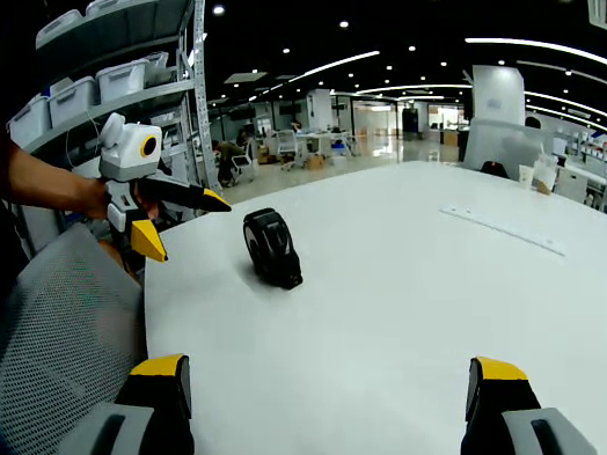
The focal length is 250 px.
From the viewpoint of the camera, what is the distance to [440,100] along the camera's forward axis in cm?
438.0

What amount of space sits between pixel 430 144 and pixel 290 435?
5542mm

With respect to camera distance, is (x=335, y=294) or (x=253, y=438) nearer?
(x=253, y=438)

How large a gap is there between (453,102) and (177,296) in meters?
6.090

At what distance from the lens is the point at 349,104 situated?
15.739ft

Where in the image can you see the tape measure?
[271,246]

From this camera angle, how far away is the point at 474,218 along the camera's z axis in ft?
1.368

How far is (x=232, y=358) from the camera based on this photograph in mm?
202

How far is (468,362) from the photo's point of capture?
154mm

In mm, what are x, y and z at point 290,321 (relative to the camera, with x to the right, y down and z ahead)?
(-15, 98, 243)

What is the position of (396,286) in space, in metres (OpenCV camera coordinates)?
(0.110, 0.070, 0.270)

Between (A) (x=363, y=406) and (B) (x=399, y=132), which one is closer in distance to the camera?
(A) (x=363, y=406)

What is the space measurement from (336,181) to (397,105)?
16.323 ft

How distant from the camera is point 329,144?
173.93 inches

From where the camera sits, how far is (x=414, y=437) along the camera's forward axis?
0.360 feet

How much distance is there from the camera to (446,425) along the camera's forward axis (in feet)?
0.359

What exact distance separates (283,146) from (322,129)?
1.052 meters

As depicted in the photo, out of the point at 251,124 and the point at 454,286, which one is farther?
the point at 251,124
